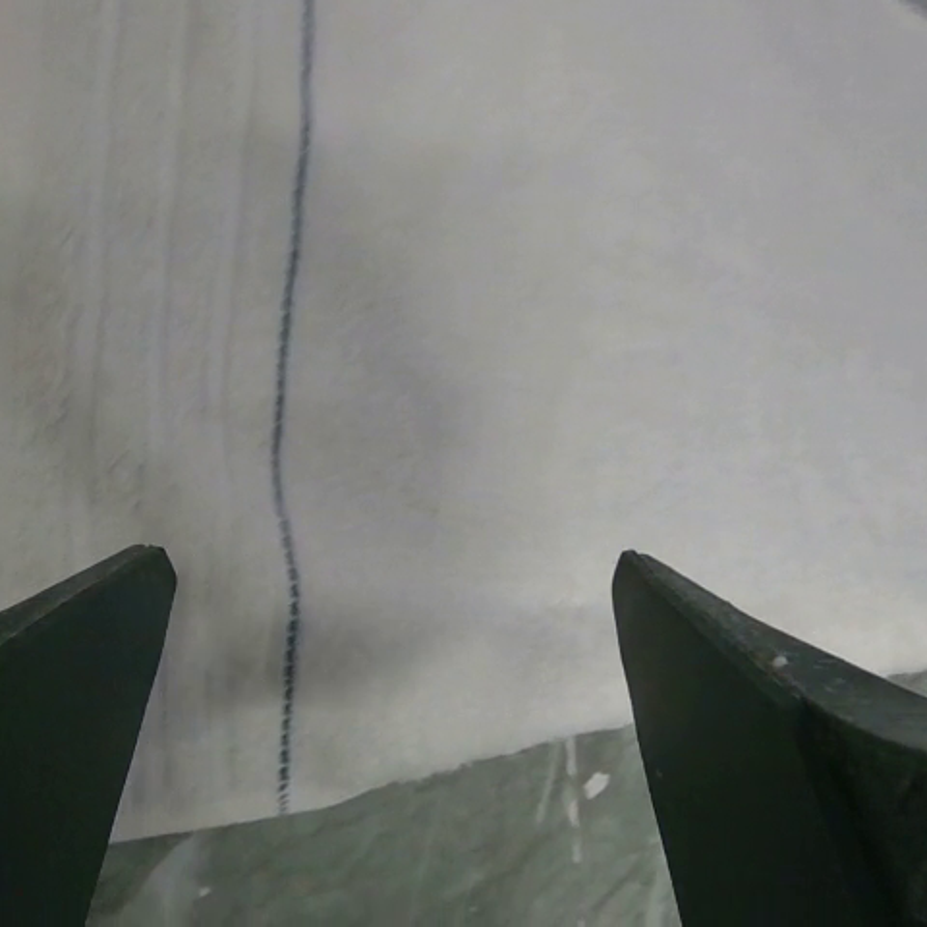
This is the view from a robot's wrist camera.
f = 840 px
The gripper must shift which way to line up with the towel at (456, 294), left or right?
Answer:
Easy: right.
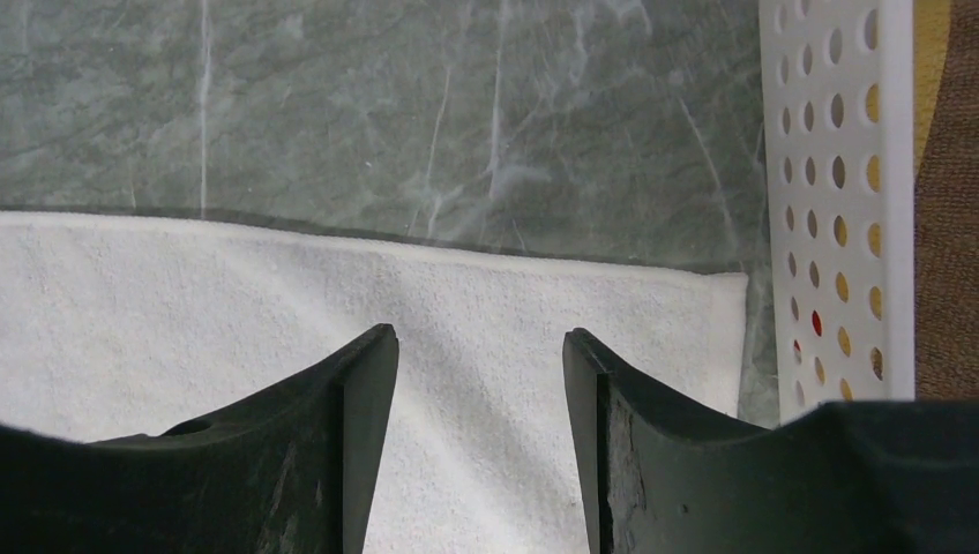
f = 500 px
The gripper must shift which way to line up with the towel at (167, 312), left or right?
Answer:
Easy: left.
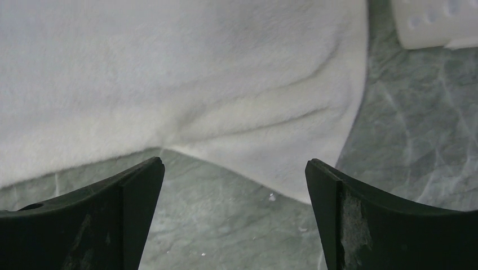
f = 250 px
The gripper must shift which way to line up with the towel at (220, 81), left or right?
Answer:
Easy: left.
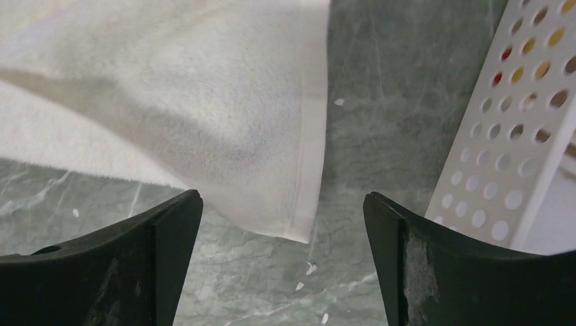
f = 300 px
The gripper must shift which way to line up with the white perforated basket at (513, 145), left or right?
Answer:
Easy: right.
